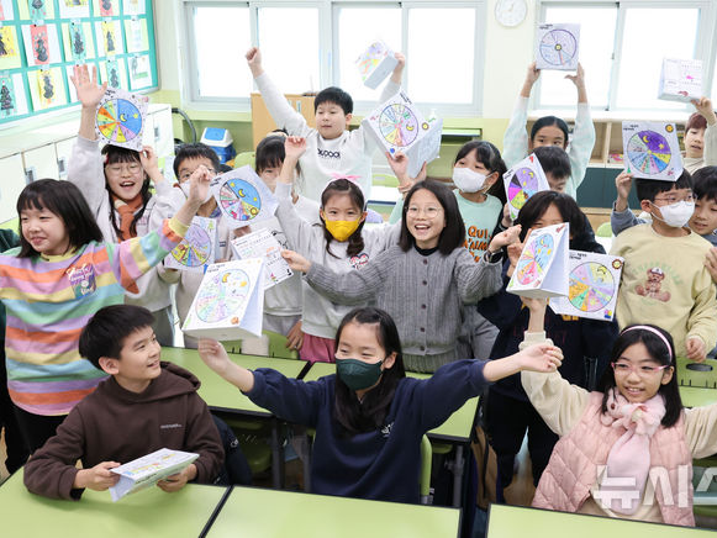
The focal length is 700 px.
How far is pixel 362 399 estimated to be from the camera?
191cm

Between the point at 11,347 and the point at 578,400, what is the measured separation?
5.63ft

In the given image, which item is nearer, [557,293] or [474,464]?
[557,293]

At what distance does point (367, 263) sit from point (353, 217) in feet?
0.69

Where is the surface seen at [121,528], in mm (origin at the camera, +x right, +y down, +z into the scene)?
(-556, 609, 1642)

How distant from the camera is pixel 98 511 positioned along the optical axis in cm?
170

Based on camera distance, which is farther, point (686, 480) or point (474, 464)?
point (474, 464)

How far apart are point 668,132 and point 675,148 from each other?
0.09m

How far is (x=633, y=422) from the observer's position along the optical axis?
6.05 feet

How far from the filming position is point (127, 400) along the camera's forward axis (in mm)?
1934

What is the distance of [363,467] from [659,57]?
6391mm

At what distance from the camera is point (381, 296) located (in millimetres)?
2544

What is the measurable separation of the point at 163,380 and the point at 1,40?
410 cm

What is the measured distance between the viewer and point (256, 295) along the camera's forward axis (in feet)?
5.48

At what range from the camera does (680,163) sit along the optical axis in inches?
103

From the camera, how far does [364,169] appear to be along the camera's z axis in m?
3.80

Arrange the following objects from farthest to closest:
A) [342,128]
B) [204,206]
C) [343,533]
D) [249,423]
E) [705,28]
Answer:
[705,28] → [342,128] → [204,206] → [249,423] → [343,533]

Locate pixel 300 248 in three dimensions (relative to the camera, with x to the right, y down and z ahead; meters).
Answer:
(-0.23, -0.08, 2.78)

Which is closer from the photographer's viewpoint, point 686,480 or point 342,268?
point 686,480

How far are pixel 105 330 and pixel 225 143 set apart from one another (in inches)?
227

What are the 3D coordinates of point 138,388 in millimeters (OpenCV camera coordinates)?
(-619, 336, 1972)

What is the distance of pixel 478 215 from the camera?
115 inches

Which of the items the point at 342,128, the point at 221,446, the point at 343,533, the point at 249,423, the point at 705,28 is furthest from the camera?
the point at 705,28
